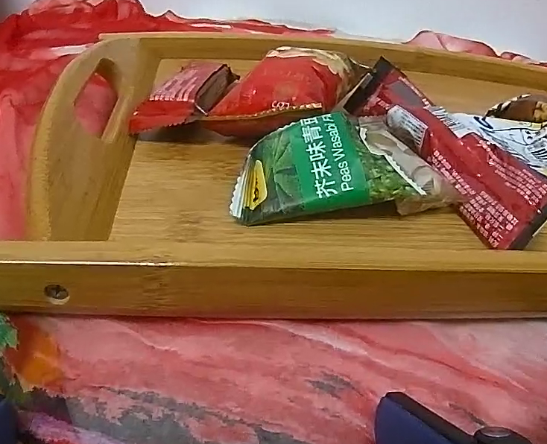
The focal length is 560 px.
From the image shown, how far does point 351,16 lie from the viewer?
24.82 inches

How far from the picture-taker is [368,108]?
0.28 m

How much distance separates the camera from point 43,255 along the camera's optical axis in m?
0.15

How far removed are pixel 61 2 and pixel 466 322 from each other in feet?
1.88

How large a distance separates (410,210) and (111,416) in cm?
13.5

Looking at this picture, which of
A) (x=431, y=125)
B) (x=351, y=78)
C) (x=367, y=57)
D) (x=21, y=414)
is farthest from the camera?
(x=367, y=57)

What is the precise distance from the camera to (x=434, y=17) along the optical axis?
2.067ft

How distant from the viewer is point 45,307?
0.16 metres

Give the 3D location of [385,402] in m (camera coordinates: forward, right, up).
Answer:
(0.139, 0.030, -0.047)

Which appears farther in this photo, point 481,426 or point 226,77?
point 226,77

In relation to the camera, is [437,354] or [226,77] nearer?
[437,354]

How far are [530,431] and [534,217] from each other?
3.08 inches

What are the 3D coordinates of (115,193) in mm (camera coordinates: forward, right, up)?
(214, -62, 12)

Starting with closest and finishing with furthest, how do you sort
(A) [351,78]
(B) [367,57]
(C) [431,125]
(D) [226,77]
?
(C) [431,125]
(A) [351,78]
(D) [226,77]
(B) [367,57]

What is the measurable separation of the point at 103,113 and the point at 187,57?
11.8cm

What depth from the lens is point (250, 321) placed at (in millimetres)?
174

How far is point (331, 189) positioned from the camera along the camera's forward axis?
20.4 cm

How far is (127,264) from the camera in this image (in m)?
0.16

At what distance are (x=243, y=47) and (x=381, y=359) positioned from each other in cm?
26.0

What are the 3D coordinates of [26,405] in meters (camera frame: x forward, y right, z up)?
(0.143, -0.071, -0.053)

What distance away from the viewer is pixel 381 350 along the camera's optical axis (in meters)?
0.17

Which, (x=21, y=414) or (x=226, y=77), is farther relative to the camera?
(x=226, y=77)

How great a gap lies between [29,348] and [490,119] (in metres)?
0.24
